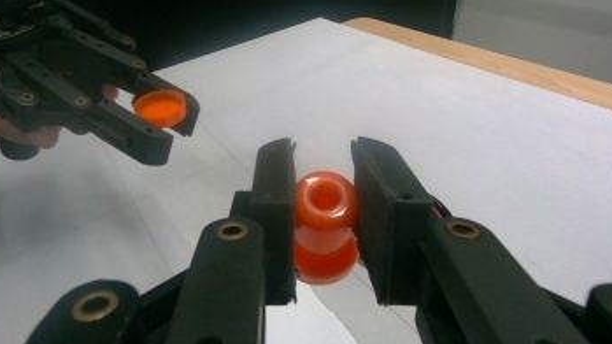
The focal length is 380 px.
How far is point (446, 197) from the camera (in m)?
0.278
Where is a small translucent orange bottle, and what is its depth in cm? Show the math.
Location: (325, 248)
Edges: (327, 171), (327, 283)
Span in pixels = 283 − 171 = 112 px
Real span ≈ 3.1 cm
Depth = focal length × real span ÷ span in pixels = 380 × 3.1 ÷ 112 = 10.5 cm
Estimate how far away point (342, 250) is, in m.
0.100
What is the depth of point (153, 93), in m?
0.206
